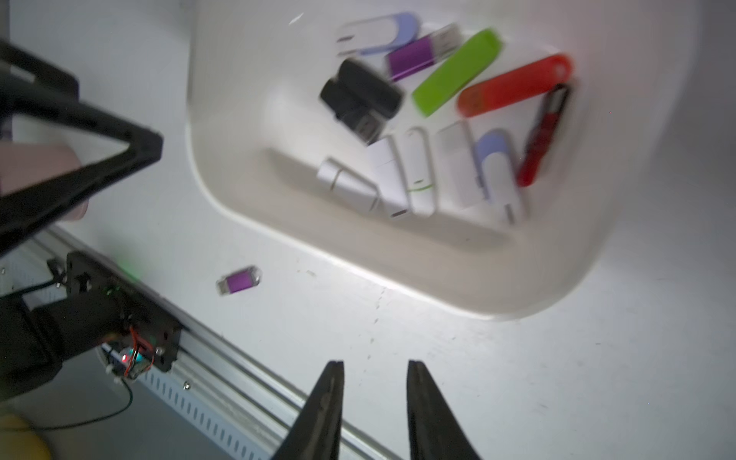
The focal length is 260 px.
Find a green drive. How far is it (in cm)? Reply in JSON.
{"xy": [458, 71], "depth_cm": 16.7}
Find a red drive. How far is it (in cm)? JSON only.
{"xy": [514, 85], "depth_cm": 15.9}
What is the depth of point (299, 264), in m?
0.24
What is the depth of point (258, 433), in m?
0.29
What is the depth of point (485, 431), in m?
0.21
